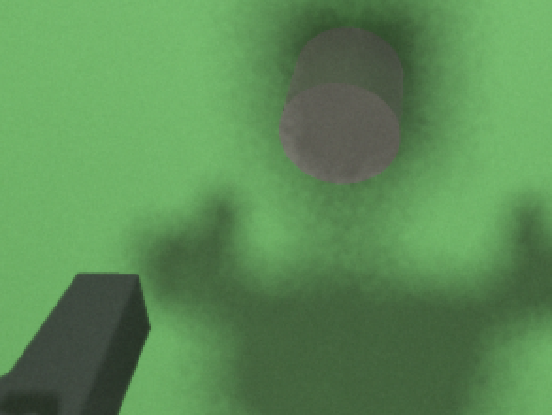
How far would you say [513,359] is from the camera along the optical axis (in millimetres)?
241

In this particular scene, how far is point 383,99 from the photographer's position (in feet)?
0.524

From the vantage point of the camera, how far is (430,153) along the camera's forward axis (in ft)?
0.644

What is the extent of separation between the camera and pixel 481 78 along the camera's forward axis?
0.591 ft

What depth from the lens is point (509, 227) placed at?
20.8 centimetres

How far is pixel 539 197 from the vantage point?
200mm

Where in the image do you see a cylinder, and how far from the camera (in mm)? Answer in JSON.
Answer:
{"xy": [343, 106], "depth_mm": 162}

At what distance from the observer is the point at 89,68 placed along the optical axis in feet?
0.646
